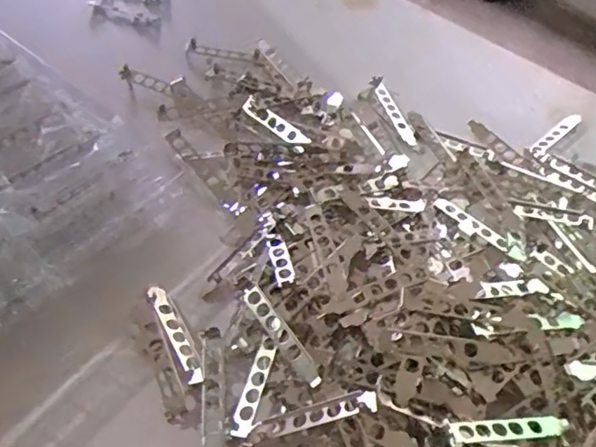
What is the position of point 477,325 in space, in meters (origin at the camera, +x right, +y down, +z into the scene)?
(0.161, 0.091, 0.493)

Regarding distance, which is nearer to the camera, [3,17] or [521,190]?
[521,190]

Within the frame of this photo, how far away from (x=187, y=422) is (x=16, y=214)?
24.5cm

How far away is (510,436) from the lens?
0.455 metres

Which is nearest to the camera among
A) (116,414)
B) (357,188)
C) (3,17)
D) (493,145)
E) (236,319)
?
(116,414)

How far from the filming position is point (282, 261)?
55.5 cm

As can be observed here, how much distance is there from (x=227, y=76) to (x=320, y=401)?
45.5 cm

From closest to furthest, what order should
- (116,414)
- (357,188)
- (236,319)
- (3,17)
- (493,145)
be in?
(116,414), (236,319), (357,188), (493,145), (3,17)

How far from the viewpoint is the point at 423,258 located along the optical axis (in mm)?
554

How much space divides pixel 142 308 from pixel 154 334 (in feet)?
0.100

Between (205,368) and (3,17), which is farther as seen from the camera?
(3,17)

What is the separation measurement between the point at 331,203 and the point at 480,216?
0.184 meters

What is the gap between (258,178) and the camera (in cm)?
63.7

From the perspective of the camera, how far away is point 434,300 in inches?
19.96

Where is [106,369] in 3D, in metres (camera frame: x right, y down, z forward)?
(-0.171, 0.131, 0.495)

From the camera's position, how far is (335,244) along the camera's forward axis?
0.561 meters

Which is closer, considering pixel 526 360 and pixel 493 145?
pixel 526 360

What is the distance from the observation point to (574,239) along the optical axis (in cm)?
60.3

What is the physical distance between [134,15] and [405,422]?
27.42 inches

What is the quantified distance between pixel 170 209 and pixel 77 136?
4.87 inches

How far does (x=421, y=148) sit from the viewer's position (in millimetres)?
704

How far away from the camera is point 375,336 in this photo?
1.634 feet

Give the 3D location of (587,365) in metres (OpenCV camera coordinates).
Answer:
(0.261, 0.128, 0.498)
